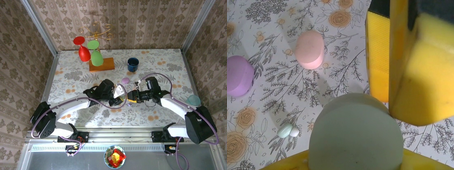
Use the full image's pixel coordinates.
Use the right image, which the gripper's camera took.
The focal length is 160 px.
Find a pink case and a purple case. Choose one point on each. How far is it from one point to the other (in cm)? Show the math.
Pink case: at (310, 49), depth ≈ 23.1 cm
Purple case: at (235, 75), depth ≈ 22.1 cm
Offset in the image plane ≈ 11.0 cm
Depth offset = 23.1 - 22.1 = 1.0 cm
Straight-line distance = sqrt(offset in the image plane^2 + depth offset^2) = sqrt(11.0^2 + 1.0^2) = 11.0 cm
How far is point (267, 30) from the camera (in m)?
0.278
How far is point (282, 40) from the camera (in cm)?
27.0
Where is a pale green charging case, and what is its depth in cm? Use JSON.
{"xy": [354, 139], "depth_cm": 6.3}
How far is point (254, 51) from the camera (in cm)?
26.5
